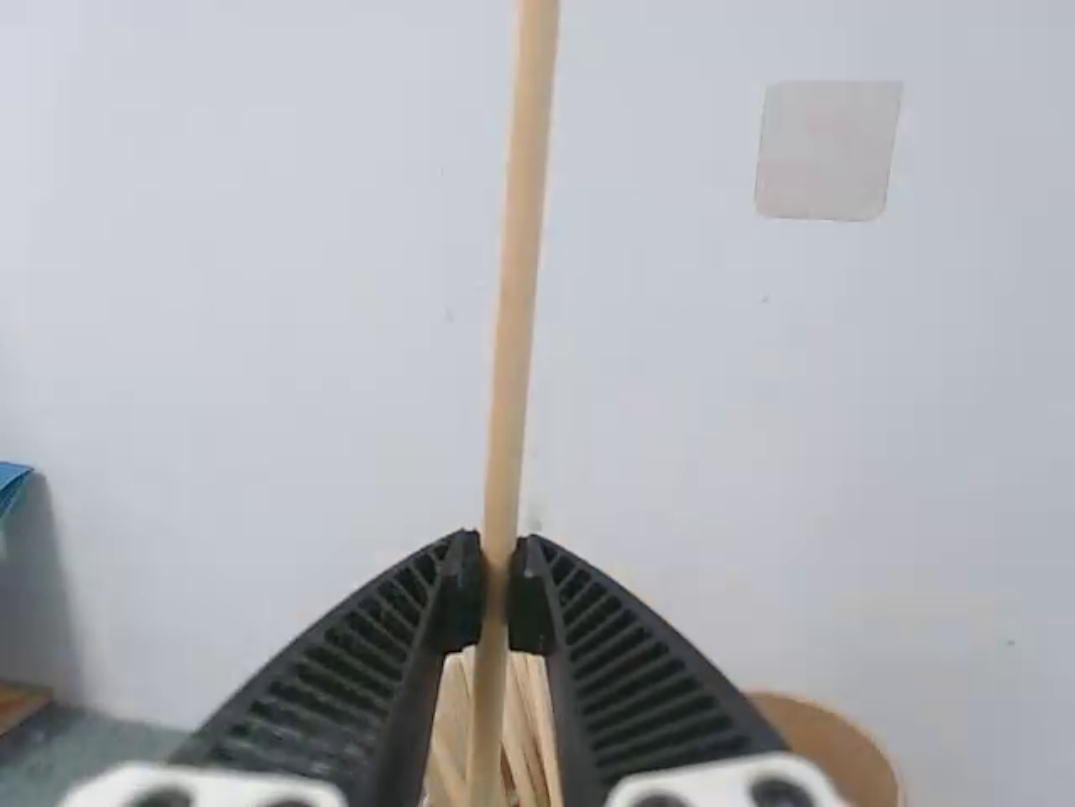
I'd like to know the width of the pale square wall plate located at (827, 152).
around 0.056 metres

